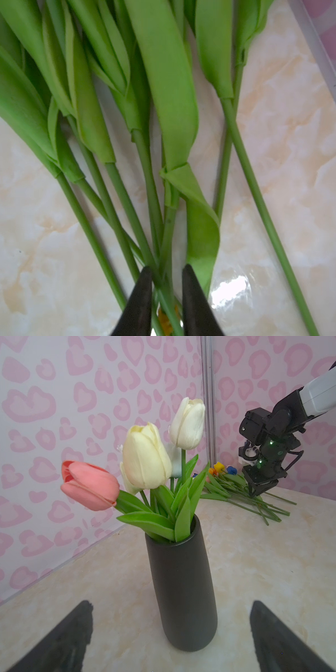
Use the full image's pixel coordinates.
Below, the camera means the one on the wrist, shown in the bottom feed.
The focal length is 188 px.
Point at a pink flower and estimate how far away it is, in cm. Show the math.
Position in the image: (90, 486)
Opposite edges: (83, 505), (94, 465)
Span in pixels = √((94 − 83)² + (505 − 465)²) = 41 px
Actual span ≈ 3.0 cm
Depth = focal length × actual span ÷ span in pixels = 188 × 3.0 ÷ 41 = 13.8 cm
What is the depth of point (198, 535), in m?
0.223
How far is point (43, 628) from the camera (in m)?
0.382
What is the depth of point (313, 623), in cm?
31.0
